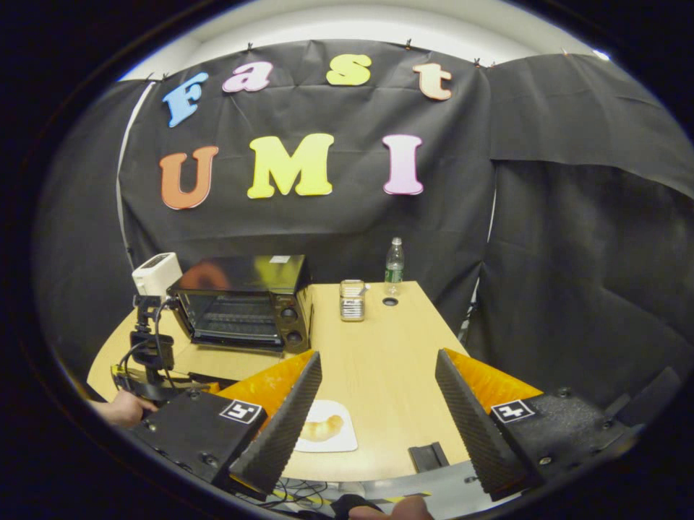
(1) Are the camera and point (521, 114) separated by more than 13in? Return a boolean.
Solution: True
(2) Are the camera and point (541, 150) separated by more than 10in? Return a boolean.
Solution: True
(3) Are the camera and point (528, 295) separated by more than 20in? Return a boolean.
Solution: True
